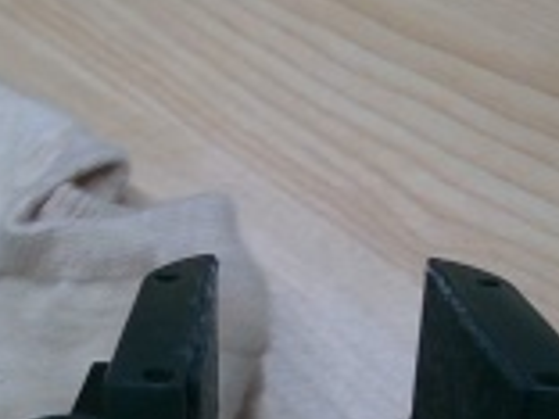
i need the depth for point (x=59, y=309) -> 14.7 cm.
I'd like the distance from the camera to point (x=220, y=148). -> 18.8 cm.
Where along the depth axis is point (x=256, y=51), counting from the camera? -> 21.2 cm.
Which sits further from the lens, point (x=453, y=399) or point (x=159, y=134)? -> Point (x=159, y=134).
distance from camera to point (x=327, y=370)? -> 14.9 cm.
